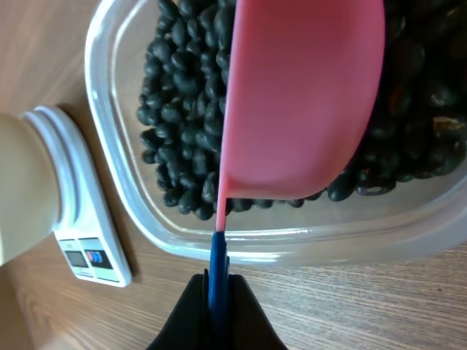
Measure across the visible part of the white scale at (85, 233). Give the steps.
Actual size ~ 21.3 cm
Edges: (42, 106), (103, 283)
Size in the image = sqrt((103 - 42)**2 + (283 - 106)**2) = 187 px
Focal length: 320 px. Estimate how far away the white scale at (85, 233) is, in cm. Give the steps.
Depth = focal length * actual size / size in the image = 320 * 21.3 / 187 = 36.4 cm
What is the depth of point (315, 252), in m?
0.095
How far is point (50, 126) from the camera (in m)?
0.324
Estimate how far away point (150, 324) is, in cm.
35.2
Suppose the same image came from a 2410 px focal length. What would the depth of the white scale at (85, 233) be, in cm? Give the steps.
Depth = focal length * actual size / size in the image = 2410 * 21.3 / 187 = 274.5 cm
